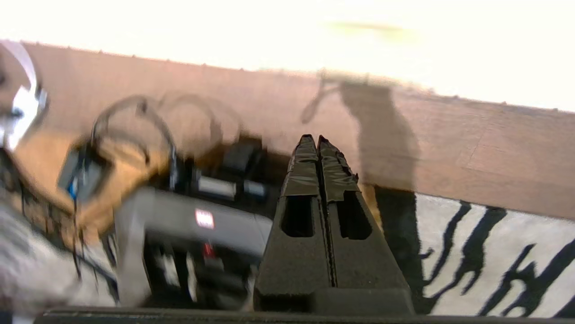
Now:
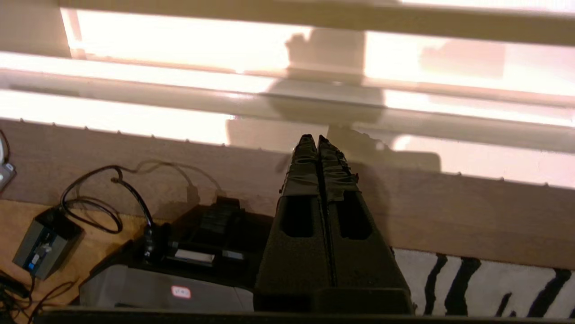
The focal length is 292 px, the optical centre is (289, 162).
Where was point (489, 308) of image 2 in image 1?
[509, 256]
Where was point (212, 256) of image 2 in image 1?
[234, 189]
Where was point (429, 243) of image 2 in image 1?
[454, 190]
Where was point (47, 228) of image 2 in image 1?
[82, 157]
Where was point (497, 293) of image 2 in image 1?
[519, 243]
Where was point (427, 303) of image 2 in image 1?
[444, 248]
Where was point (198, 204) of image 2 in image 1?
[221, 139]
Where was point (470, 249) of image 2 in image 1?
[498, 198]
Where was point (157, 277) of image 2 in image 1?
[182, 204]
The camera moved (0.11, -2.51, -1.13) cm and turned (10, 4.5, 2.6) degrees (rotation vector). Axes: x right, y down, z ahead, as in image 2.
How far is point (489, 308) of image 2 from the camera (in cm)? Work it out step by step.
Match in image 1: (509, 256)
Lens distortion: small
With the camera's turn undone = (509, 256) rotated by (-10, -4.5, -2.6) degrees = (494, 299)
Shift in y = 299 - 308 = -9 px, too small to triangulate
Depth ≈ 68.5 cm
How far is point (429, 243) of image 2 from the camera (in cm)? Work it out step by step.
Match in image 1: (454, 190)
Lens distortion: small
With the camera's turn undone = (454, 190) rotated by (-10, -4.5, -2.6) degrees = (431, 234)
Shift in y = 234 - 243 = -9 px, too small to triangulate
Depth ≈ 65.1 cm
